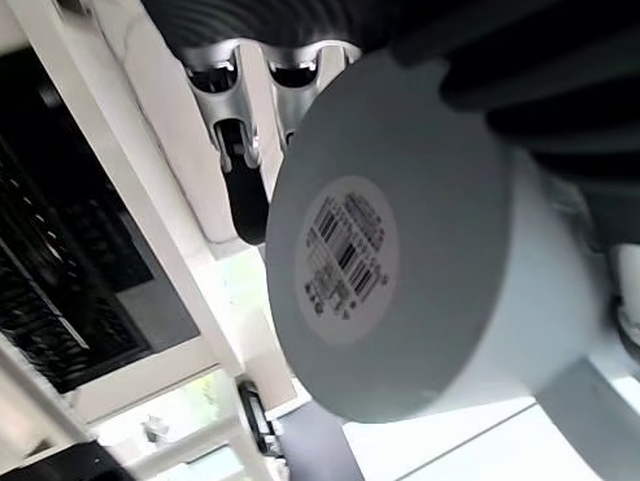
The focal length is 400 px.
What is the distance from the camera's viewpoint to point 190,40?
0.096m

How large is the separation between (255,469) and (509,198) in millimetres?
1074

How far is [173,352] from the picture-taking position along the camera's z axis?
873 mm

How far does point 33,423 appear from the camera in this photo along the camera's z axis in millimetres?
475

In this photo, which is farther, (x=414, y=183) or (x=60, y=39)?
(x=60, y=39)

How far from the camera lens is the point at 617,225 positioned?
5.9 centimetres

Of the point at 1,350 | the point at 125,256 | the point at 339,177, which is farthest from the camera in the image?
the point at 125,256

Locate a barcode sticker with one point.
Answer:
[351, 247]

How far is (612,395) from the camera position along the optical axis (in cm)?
7.0

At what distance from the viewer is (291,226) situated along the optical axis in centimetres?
10.0

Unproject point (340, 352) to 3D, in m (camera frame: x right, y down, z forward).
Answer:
(0.004, 0.024, 0.084)

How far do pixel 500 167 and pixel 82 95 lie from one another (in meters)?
0.681

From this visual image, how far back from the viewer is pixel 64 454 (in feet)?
1.687

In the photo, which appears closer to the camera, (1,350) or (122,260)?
(1,350)

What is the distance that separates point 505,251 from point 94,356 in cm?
93.6

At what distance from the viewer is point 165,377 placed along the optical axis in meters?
0.893

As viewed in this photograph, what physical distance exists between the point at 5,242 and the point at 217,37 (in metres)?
0.784

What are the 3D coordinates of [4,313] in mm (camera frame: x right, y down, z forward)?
(-542, 129, 757)
